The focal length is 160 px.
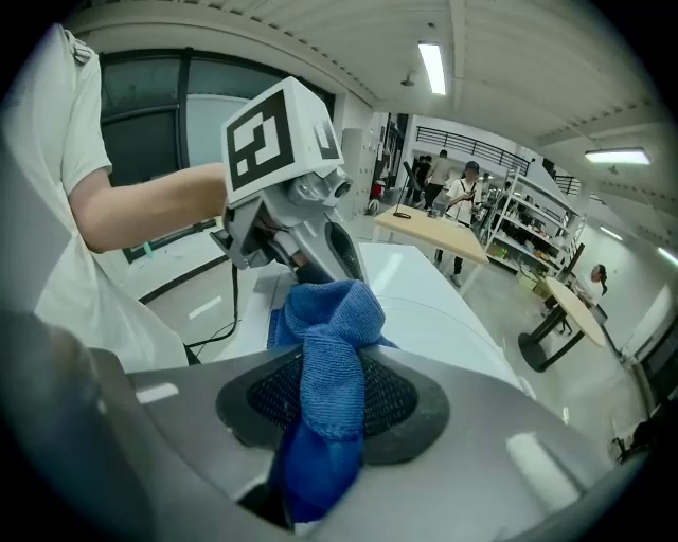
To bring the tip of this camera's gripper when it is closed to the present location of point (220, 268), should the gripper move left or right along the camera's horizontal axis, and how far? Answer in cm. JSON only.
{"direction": "left", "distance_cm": 145.1}

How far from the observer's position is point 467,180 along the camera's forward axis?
58.18 inches

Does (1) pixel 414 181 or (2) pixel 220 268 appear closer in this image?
(1) pixel 414 181

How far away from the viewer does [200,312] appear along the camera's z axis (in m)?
1.188

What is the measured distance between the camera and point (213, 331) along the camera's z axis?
1093mm

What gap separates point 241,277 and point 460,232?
2426 millimetres

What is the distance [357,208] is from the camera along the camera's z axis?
10.884ft

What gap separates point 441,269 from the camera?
2015mm

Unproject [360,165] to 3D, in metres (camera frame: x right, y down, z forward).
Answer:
(0.406, -1.889, 2.671)

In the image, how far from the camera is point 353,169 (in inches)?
106.91

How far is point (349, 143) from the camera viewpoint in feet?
8.208

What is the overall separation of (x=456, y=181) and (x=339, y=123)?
2331 mm

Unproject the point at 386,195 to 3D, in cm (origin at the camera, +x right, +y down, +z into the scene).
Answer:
(137.6, -207.7, 431.3)

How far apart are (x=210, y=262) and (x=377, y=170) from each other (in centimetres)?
406.1

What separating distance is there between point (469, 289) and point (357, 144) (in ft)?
9.878

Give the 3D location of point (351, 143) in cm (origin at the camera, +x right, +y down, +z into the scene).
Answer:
(22.2, -225.6, 248.2)

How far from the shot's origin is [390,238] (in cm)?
223.9

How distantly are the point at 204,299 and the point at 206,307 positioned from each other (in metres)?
0.122

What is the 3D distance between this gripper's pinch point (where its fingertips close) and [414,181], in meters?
1.571

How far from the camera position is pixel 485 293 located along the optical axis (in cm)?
183.0

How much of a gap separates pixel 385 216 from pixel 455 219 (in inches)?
38.61
